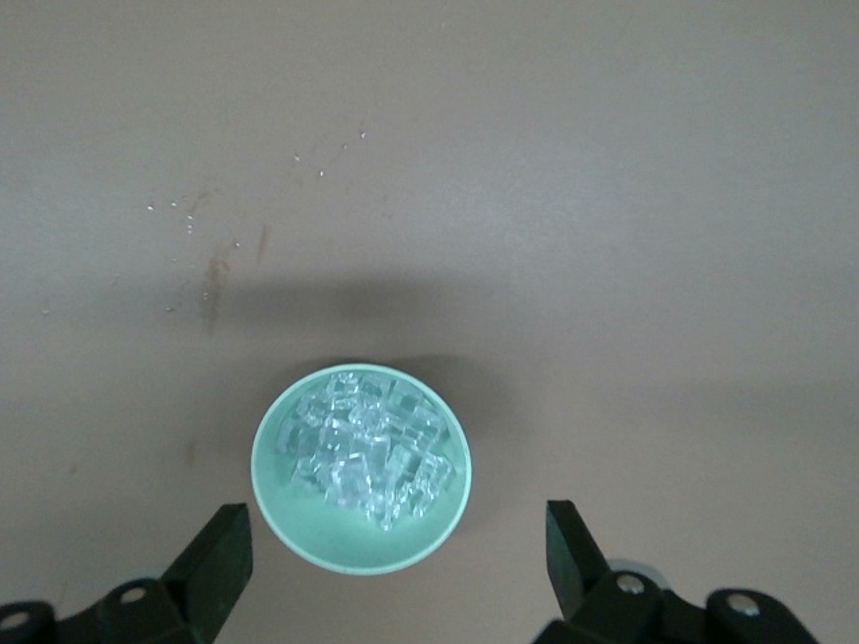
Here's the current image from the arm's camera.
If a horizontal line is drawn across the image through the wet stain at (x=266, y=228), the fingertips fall below it.
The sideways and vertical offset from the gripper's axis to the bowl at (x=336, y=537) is 2 inches to the left and 4 inches down.
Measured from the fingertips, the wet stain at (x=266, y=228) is 10 inches away.
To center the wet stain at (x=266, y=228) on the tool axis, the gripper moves 4 inches to the left and 4 inches up.
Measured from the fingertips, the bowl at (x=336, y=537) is 8 inches away.
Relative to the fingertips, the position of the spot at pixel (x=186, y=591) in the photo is lower.
